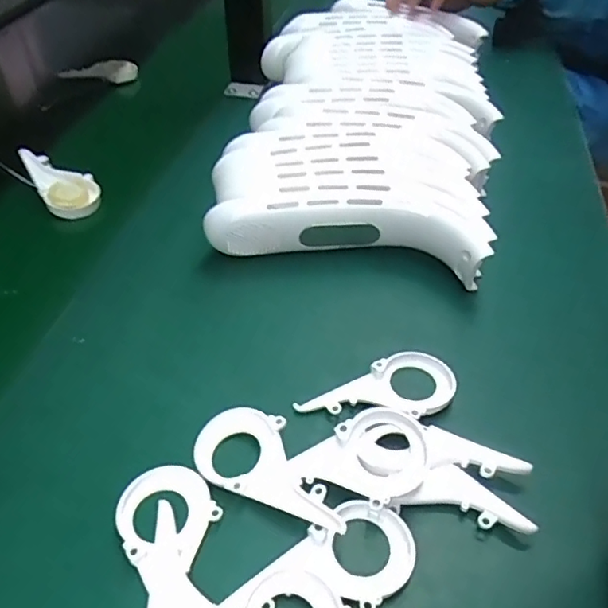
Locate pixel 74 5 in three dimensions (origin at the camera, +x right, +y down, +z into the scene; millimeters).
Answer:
(-378, -492, 917)

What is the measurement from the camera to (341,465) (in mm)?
290

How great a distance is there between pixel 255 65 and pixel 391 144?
10.49 inches

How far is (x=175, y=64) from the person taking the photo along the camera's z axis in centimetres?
69.3

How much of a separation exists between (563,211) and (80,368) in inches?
18.43

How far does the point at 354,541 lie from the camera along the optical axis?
0.275 m

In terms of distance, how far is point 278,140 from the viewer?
465mm

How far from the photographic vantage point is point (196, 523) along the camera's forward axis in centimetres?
27.4

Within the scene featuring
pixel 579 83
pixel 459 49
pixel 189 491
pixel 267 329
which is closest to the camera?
pixel 189 491

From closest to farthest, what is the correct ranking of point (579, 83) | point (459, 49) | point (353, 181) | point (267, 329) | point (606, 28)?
point (267, 329) < point (353, 181) < point (459, 49) < point (606, 28) < point (579, 83)

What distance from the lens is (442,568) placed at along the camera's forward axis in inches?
10.32

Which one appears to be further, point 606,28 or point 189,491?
point 606,28

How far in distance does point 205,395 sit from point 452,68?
17.57 inches

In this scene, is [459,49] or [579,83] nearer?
[459,49]

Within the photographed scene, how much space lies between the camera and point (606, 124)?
1.015 meters

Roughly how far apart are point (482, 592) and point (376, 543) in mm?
52

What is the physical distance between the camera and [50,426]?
1.052 feet

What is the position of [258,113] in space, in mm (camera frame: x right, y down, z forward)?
(-43, -179, 523)

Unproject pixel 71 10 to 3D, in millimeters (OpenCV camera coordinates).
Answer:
(-385, -485, 920)

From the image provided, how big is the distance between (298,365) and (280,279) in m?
0.079

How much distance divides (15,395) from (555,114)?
61.0 centimetres

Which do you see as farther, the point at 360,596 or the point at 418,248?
the point at 418,248

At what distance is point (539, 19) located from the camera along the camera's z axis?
753mm
